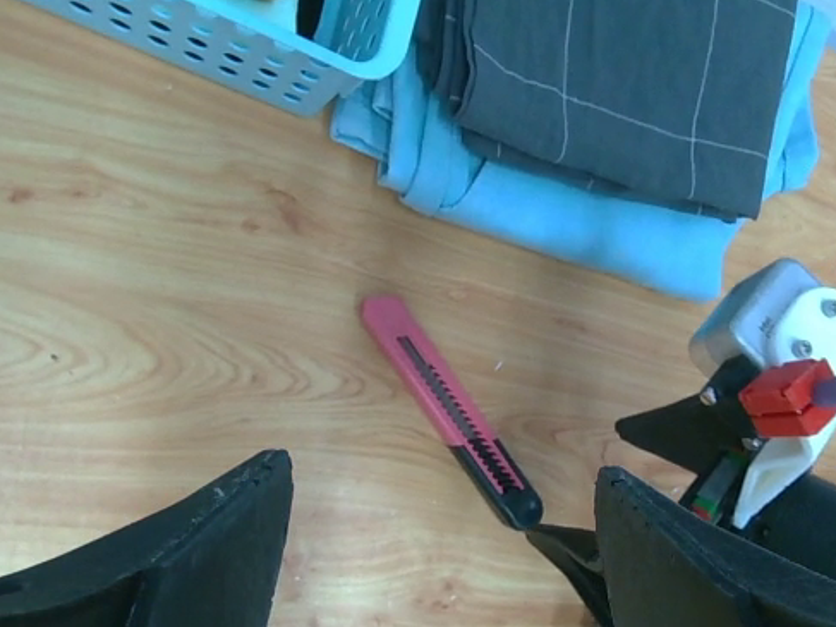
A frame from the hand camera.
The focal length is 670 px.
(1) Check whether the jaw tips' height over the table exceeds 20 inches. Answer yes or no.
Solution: no
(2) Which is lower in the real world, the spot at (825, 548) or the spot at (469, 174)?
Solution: spot at (469, 174)
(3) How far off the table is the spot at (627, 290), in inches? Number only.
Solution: 0.0
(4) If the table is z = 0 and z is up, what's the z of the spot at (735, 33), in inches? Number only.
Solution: 2.2
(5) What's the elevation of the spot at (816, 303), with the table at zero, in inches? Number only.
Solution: 8.0
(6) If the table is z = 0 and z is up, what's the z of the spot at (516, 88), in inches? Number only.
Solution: 2.4
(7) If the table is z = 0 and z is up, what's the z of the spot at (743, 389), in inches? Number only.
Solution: 7.8
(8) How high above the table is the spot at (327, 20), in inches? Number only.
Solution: 0.8
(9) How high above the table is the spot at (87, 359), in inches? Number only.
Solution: 0.0
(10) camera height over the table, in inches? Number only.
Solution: 13.2
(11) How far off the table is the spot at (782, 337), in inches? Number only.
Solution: 7.9
